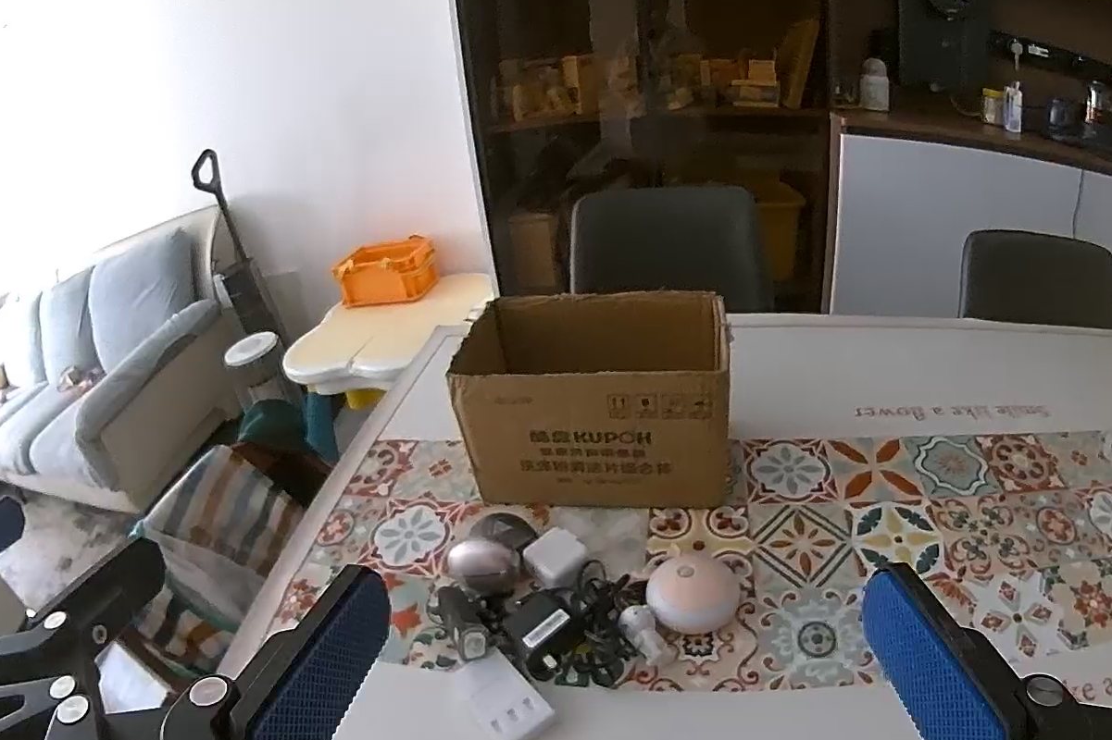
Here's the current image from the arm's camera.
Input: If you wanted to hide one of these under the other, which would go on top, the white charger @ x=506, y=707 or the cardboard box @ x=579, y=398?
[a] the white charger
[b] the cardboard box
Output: b
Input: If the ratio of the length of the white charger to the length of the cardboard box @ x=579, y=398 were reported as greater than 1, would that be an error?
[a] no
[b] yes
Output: b
